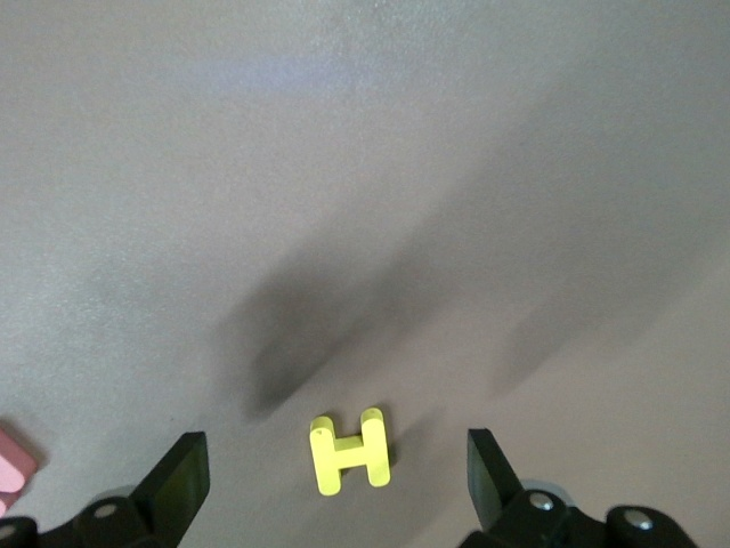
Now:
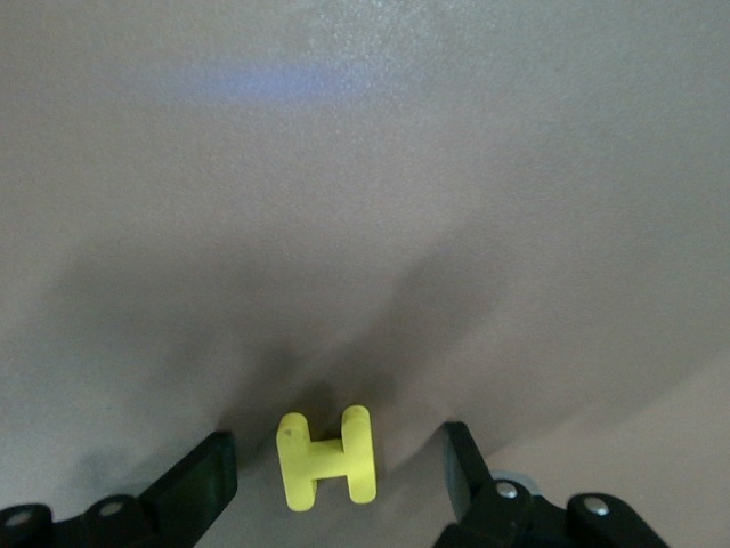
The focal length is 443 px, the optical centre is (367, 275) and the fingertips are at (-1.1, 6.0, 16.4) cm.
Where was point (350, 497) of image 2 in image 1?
[369, 481]
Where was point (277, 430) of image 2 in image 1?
[310, 431]
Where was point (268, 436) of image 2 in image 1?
[301, 435]
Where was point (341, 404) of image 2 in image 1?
[360, 406]
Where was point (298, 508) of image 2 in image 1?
[328, 493]
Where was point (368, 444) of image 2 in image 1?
[382, 438]
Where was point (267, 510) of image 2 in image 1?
[301, 496]
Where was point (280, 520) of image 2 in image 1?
[312, 503]
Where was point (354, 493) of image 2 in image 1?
[372, 478]
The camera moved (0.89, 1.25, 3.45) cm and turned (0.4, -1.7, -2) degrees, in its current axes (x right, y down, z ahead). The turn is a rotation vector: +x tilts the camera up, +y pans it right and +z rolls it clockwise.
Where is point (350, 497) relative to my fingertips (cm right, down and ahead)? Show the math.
In image 1: (369, 481)
Lens distortion: small
Without the rotation = (369, 481) rotated by (-0.4, 1.7, 2) degrees = (375, 485)
Shift in x = 375 - 350 = 25 px
Pixels from centre = 375 - 367 = 8 px
Depth = (focal length × move right - pixels from centre × move ahead) / shift = (443 × 0.89 - 8 × 3.45) / 25 = (394.27 - 27.6) / 25 = 366.67 / 25 = 14.7 cm
Right of the camera = (x - centre x) × depth / focal length = (350 - 367) × 14.7 / 443 = -0.6 cm
Down from the camera = (y - centre y) × depth / focal length = (497 - 275) × 14.7 / 443 = 7.4 cm
From the fingertips = (right, down, depth) - fingertips = (-0.6, 7.4, 14.7) - (-1.1, 6.0, 16.4) = (0.5, 1.4, -1.7) cm
Between the fingers? maybe
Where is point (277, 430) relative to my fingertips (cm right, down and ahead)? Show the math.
In image 1: (310, 431)
Lens distortion: small
Without the rotation = (310, 431) rotated by (-0.4, 1.7, 2) degrees = (318, 432)
Shift in x = 318 - 277 = 41 px
Pixels from centre = 318 - 367 = -49 px
Depth = (focal length × move right - pixels from centre × move ahead) / shift = (443 × 0.89 - (-49) × 3.45) / 41 = (394.27 - (-169.05)) / 41 = 563.32 / 41 = 13.7 cm
Right of the camera = (x - centre x) × depth / focal length = (277 - 367) × 13.7 / 443 = -2.8 cm
Down from the camera = (y - centre y) × depth / focal length = (430 - 275) × 13.7 / 443 = 4.8 cm
From the fingertips = (right, down, depth) - fingertips = (-2.8, 4.8, 13.7) - (-1.1, 6.0, 16.4) = (-1.7, -1.2, -2.7) cm
Between the fingers? maybe
